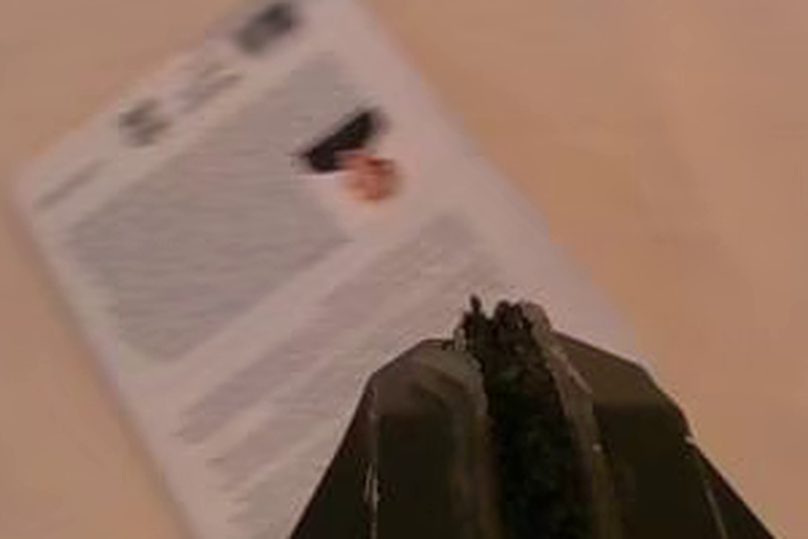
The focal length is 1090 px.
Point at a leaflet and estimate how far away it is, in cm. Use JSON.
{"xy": [300, 260], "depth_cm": 31.5}
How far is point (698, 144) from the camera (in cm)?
31.7
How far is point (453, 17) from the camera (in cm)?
34.5
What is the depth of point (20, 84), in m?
0.357
